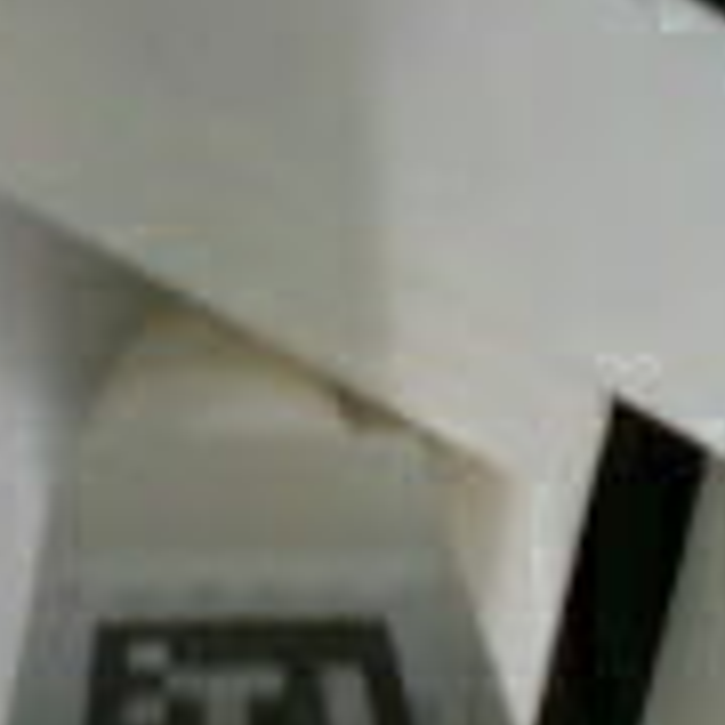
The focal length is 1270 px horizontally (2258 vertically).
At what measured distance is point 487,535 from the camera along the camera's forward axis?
0.118 metres

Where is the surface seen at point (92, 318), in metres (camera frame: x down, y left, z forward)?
(-0.003, 0.028, 0.133)

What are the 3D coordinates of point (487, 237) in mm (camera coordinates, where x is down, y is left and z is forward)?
(-6, -11, 113)

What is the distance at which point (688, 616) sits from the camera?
153 mm

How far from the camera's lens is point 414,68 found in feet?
0.357

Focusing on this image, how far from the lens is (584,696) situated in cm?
15.5

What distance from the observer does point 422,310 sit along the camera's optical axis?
0.369ft

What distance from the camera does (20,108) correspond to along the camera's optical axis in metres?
0.102

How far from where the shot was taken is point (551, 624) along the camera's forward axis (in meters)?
0.121

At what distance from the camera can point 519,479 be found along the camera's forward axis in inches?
4.61

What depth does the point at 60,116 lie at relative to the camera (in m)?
0.103

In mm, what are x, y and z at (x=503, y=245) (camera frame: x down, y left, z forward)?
(-6, -12, 113)
